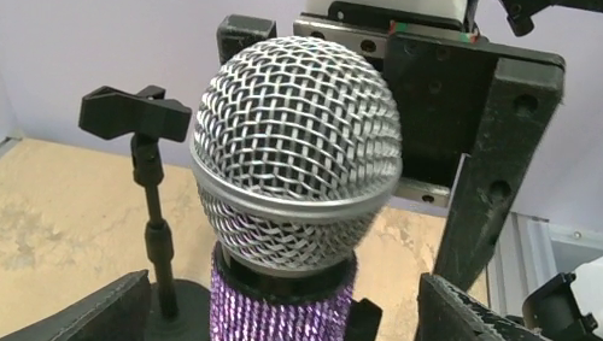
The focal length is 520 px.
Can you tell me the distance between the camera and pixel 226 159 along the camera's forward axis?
0.111 metres

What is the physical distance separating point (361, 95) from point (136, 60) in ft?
2.208

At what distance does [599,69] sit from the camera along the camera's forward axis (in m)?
0.599

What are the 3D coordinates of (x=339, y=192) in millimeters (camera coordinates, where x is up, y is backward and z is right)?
(-5, -112, 8)

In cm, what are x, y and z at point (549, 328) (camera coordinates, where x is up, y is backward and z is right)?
(-13.2, -41.9, 20.7)

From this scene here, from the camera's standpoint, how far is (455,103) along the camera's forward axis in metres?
0.188

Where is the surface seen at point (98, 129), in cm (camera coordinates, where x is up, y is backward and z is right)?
(2.9, -37.1, -14.4)

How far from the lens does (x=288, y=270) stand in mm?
124

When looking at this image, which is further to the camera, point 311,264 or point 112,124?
point 112,124

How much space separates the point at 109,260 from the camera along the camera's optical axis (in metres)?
0.621

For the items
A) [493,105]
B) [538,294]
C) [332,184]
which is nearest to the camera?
[332,184]

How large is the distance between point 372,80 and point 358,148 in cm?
1.8

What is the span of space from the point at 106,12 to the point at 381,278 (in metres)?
0.499

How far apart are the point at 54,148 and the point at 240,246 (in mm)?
770

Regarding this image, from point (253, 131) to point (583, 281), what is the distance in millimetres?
399

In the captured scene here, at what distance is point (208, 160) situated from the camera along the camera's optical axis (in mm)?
112

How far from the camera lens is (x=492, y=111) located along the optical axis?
0.565 feet

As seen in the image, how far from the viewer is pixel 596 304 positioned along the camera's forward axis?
1.283 ft

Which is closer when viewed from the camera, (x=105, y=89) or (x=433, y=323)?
(x=433, y=323)

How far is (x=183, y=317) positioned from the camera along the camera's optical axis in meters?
0.545

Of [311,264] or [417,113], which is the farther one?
[417,113]

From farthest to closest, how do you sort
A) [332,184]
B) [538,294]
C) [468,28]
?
[538,294]
[468,28]
[332,184]

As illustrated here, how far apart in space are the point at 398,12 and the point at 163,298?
418mm
